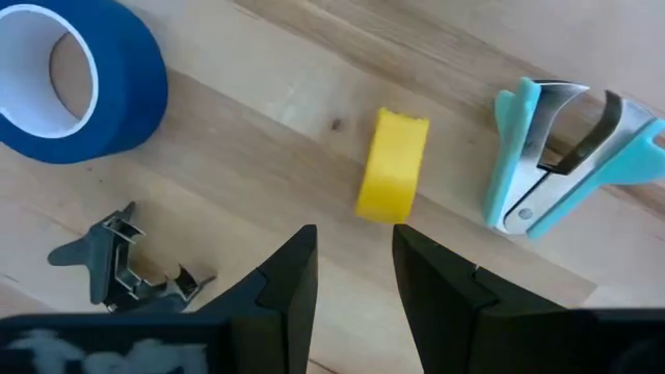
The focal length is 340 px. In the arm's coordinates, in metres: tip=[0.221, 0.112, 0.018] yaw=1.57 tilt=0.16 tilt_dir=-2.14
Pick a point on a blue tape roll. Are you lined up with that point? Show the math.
Blue tape roll: pixel (56, 138)
Spot straight below the gripper: (364, 228)
Gap right in the image ≈ -0.106 m
Gap up in the image ≈ 0.032 m
Image right, in the arm's axes = (cos(yaw), sin(yaw)) = (cos(1.57), sin(1.57)) = (0.001, 1.000)
Image up, in the arm's axes = (-sin(yaw), cos(yaw)) = (-1.000, 0.001)
Move = gap right · image right + gap up · image up = -0.106 · (0.001, 1.000) + 0.032 · (-1.000, 0.001) = (-0.032, -0.106) m
Goal = tip + move = (0.221, 0.112) + (-0.032, -0.106) = (0.189, 0.006) m
Length of the move = √((-0.032)² + (-0.106)²) = 0.111 m
Lined up (within 0.02 m)? 0.111 ≥ 0.02, so no
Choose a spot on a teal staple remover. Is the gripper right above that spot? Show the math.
Teal staple remover: pixel (536, 191)
Spot straight below the gripper: (364, 228)
Gap right in the image ≈ 0.056 m
Gap up in the image ≈ 0.016 m
Image right, in the arm's axes = (cos(yaw), sin(yaw)) = (cos(1.57), sin(1.57)) = (0.001, 1.000)
Image up, in the arm's axes = (-sin(yaw), cos(yaw)) = (-1.000, 0.001)
Move = gap right · image right + gap up · image up = 0.056 · (0.001, 1.000) + 0.016 · (-1.000, 0.001) = (-0.016, 0.056) m
Goal = tip + move = (0.221, 0.112) + (-0.016, 0.056) = (0.205, 0.168) m
Length of the move = √((-0.016)² + 0.056²) = 0.058 m
Lined up (within 0.02 m)? 0.058 ≥ 0.02, so no
